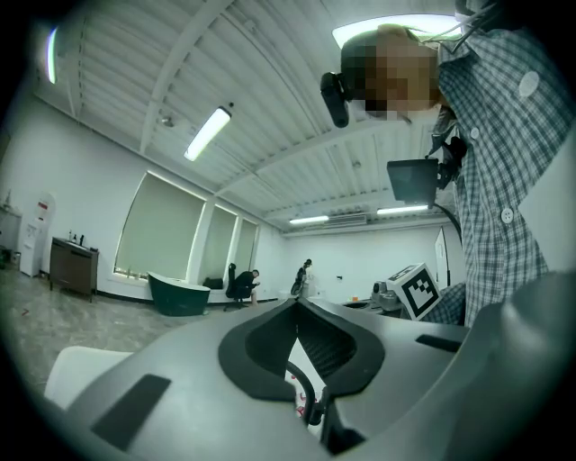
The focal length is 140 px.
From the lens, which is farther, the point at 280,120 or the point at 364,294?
the point at 364,294

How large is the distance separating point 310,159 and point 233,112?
1491 mm

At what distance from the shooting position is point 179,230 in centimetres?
272.7

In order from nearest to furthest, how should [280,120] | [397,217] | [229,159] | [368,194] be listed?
[280,120], [229,159], [368,194], [397,217]

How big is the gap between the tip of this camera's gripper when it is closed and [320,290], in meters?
4.558

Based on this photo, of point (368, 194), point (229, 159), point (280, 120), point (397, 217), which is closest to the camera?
point (280, 120)

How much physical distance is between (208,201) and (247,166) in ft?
5.570

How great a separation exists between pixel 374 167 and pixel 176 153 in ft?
13.143

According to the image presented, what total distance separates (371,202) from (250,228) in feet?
11.976

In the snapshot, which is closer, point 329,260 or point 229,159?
point 229,159

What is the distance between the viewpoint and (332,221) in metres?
4.228

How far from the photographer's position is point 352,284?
382.7 cm

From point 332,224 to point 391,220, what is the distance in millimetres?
1864

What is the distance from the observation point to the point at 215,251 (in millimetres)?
3423

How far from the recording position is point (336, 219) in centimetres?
409.3

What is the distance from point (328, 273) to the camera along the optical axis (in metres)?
4.343

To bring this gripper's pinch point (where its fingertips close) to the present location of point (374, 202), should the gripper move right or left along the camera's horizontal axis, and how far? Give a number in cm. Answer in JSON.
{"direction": "right", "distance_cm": 193.8}

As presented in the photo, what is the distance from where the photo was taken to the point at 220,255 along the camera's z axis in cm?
353.7

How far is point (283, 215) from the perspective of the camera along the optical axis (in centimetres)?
422.9

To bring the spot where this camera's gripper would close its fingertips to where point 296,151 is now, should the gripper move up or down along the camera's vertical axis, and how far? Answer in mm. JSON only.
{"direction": "up", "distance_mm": 1274}

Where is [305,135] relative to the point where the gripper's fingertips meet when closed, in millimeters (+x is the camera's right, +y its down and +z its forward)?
(201, -1527, 1740)

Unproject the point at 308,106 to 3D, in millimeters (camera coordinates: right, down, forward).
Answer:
(211, -1619, 1403)

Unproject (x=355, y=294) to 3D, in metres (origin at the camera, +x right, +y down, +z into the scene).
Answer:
(1.918, 1.977, 3.688)

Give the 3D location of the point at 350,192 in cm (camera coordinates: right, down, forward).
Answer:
(142.7, -92.8, 309.4)

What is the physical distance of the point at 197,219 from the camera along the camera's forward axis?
3.125 m

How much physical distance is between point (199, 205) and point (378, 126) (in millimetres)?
4109

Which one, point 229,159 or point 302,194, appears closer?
point 229,159
